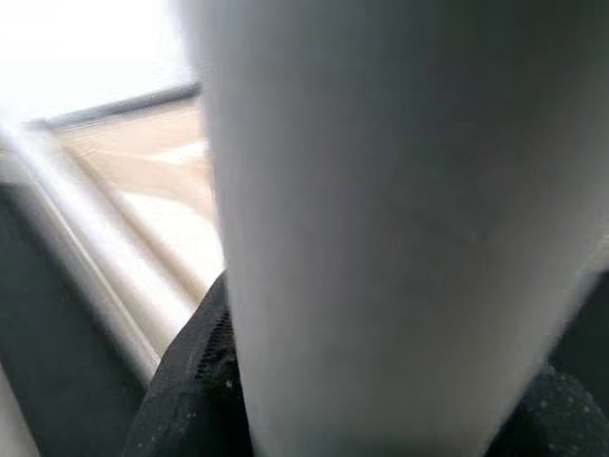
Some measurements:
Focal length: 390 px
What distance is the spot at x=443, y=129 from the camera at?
That's 40 mm.

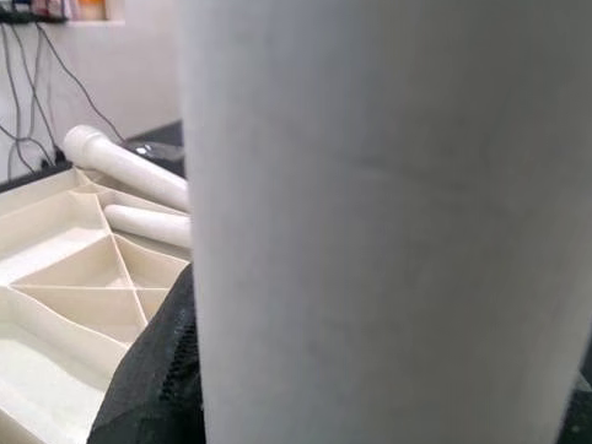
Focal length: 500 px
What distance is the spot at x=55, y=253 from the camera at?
That's 388 mm.

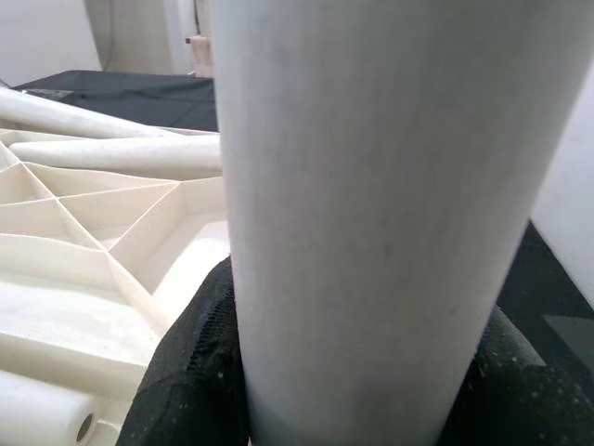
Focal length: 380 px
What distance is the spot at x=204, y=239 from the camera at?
That's 270 mm.

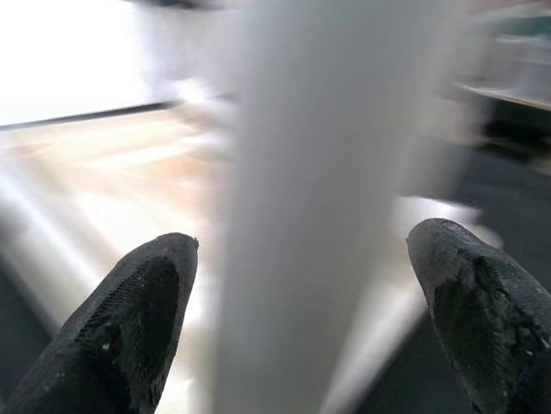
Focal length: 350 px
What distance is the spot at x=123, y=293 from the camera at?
That's 67 mm.

